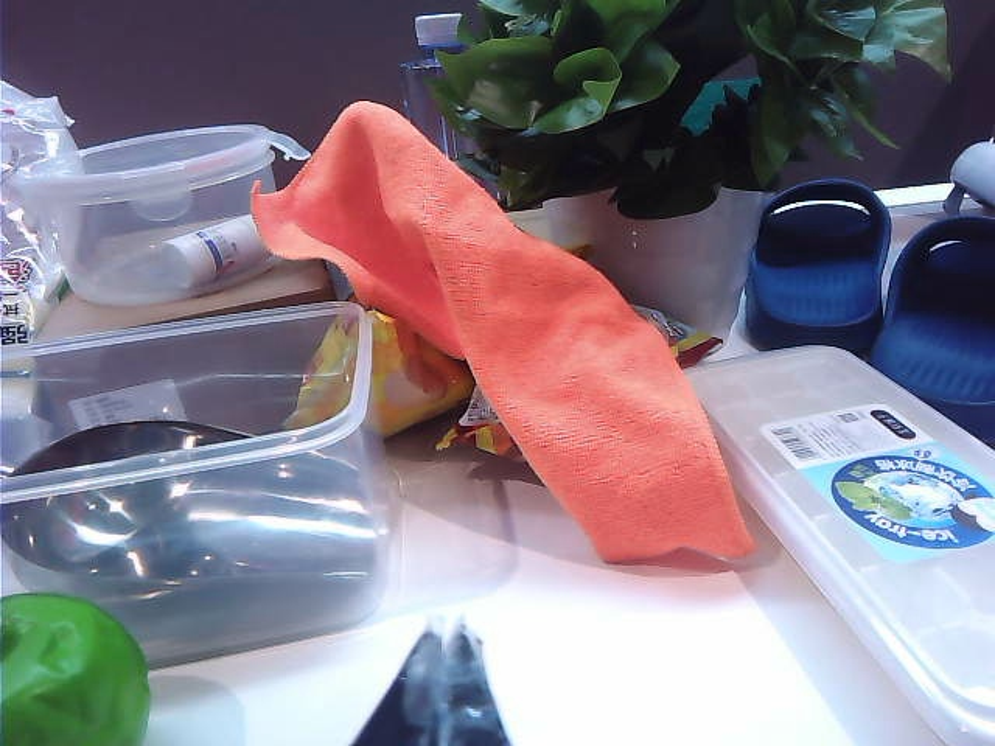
Query: need to line up on the potted plant at column 582, row 97, how much each way
Result: 3.9 cm right, 1.6 cm up.
Query: tool tip to the orange towel at column 585, row 384, distance please
Result: Approx. 24.0 cm.
Query: How much further along its pointing direction must the tool tip go to reach the level of the potted plant at column 582, row 97?
Result: Approx. 29.5 cm.
